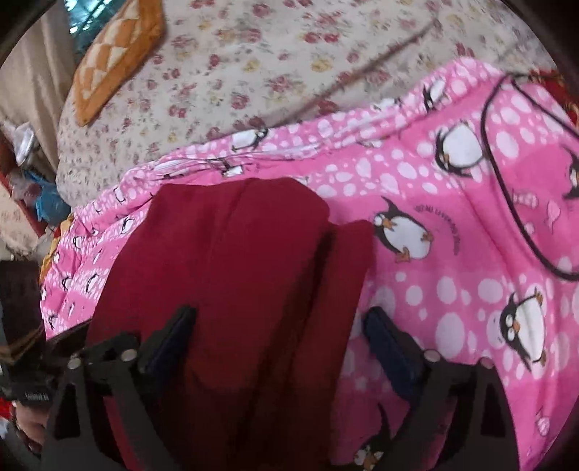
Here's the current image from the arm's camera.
Measured from the camera, the closer of the spot at (305, 137) and the spot at (212, 389) is the spot at (212, 389).
The distance between the lens and the spot at (406, 281) is 10.5 cm.
The range from the camera to the spot at (342, 431) is 6.9 cm.
In this image, the depth of the spot at (195, 137) is roughly 28.4 cm.
